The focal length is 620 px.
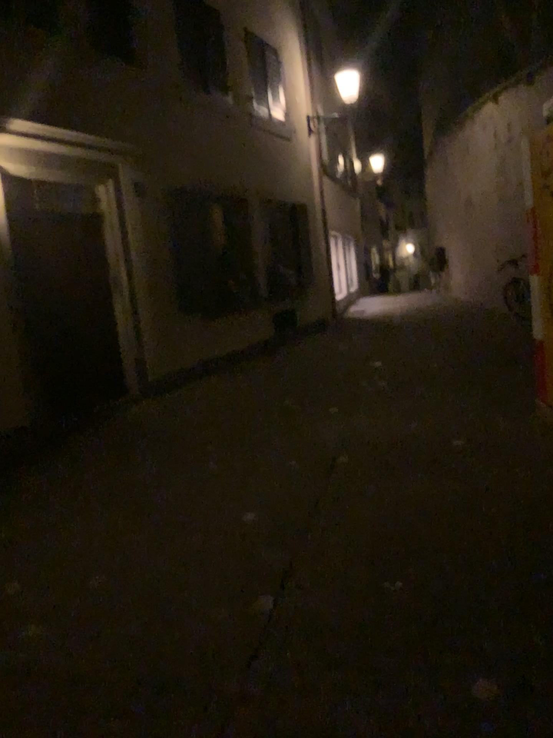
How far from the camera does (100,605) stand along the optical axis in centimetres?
285

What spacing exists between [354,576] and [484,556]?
61cm

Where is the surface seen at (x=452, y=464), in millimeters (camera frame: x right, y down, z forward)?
(1168, 681, 4098)

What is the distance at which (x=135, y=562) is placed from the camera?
322 centimetres

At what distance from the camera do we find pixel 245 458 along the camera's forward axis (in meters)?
4.45

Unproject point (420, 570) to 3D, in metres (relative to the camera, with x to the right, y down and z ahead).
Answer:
(0.66, 0.96, 2.84)

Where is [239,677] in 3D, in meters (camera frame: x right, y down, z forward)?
(-0.13, 1.17, 2.29)

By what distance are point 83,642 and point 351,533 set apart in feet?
4.73

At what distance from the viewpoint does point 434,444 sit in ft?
14.9

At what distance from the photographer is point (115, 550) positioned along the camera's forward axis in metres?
3.34

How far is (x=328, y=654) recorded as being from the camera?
2.33 metres

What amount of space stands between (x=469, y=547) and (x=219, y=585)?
1.21m

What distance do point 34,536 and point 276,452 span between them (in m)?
1.76

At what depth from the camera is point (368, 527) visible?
11.0 ft

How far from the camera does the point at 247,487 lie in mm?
3969

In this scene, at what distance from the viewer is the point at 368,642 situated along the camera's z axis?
2.36 meters

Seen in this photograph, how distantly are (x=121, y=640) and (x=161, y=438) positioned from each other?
245 centimetres
